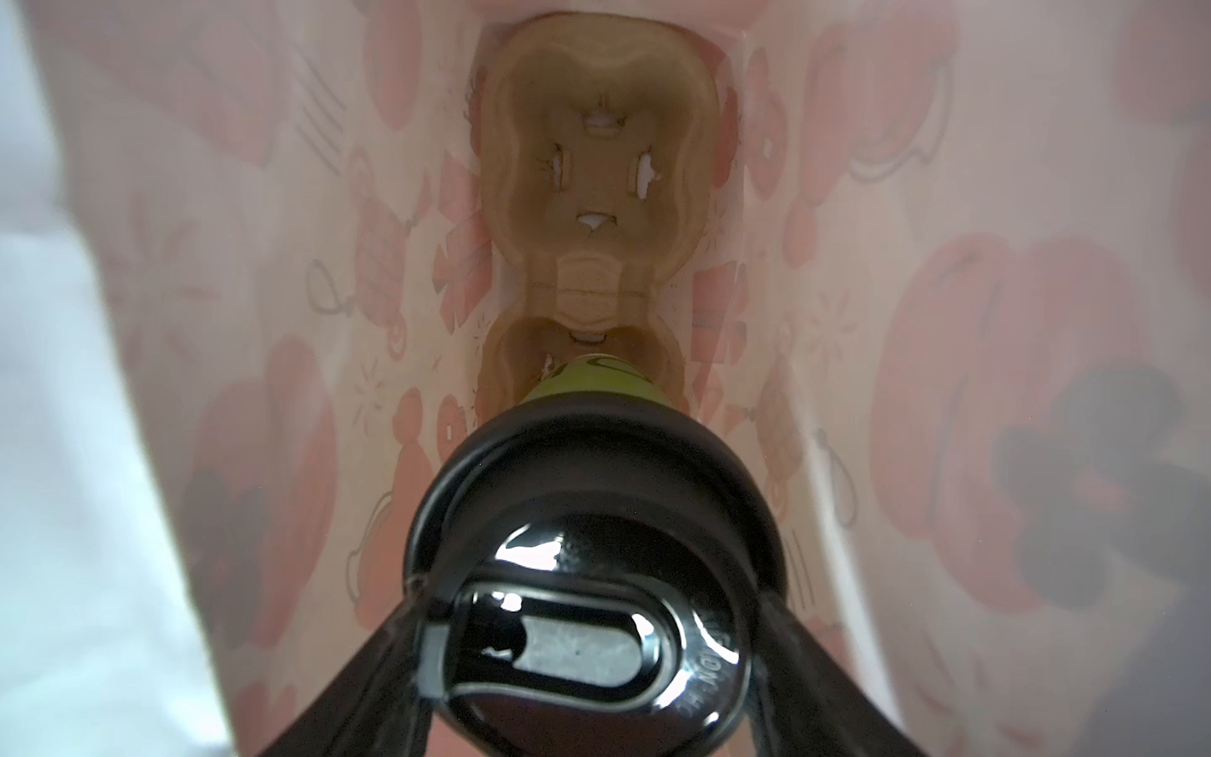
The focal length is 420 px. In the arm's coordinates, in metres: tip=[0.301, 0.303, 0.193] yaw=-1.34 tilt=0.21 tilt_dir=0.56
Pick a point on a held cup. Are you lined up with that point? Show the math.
Held cup: pixel (590, 472)
Spot straight below the gripper: (583, 600)
Offset right in the image: about 0.002 m
Offset up in the image: about 0.033 m
Image right, in the arm's axes = (cos(yaw), sin(yaw)) = (cos(-1.34), sin(-1.34)) = (0.229, -0.973)
Image up, in the arm's axes = (-sin(yaw), cos(yaw)) = (0.973, 0.229)
Move = offset right * image right + offset up * image up = 0.002 * (0.229, -0.973) + 0.033 * (0.973, 0.229) = (0.033, 0.006) m
Target = tip + move = (0.301, 0.303) + (0.033, 0.006) = (0.334, 0.309) m
Length of the move = sqrt(0.033^2 + 0.006^2) = 0.034 m
Lined up (within 0.02 m)? 0.034 >= 0.02, so no
